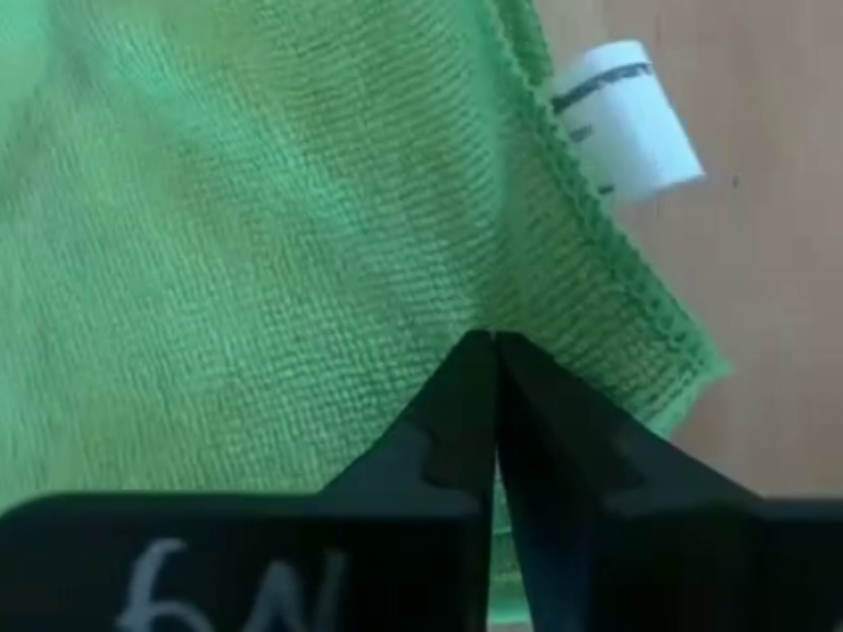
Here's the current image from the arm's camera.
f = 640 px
Query: Work out how much the end effector should move sideways and vertically to point at the towel @ [189, 177]. In cm, please. Just the number. Positive means right and up.
Result: (-5.3, 3.2)
Query: how far is the towel @ [189, 177] in front of gripper along the direction its pointing
In cm, please. Just the number.
Result: 1.7
